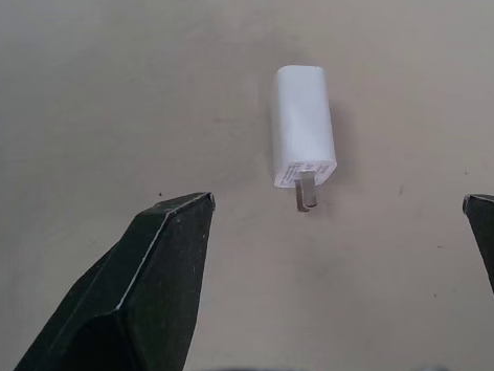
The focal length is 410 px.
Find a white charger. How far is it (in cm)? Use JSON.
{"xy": [304, 146], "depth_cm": 16.5}
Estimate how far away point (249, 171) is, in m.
0.189
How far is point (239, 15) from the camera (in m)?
0.216
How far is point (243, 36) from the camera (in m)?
0.213
